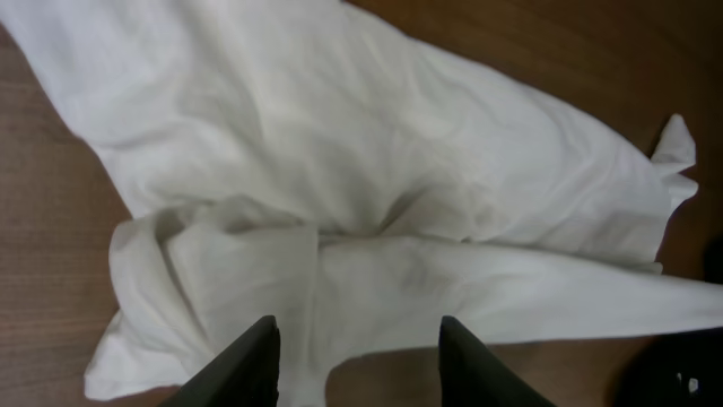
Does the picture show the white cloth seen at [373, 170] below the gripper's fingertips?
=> No.
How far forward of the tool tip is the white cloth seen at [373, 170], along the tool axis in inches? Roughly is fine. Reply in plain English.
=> 6 inches.
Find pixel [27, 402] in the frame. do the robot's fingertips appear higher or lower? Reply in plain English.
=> In the frame, the robot's fingertips appear higher than pixel [27, 402].
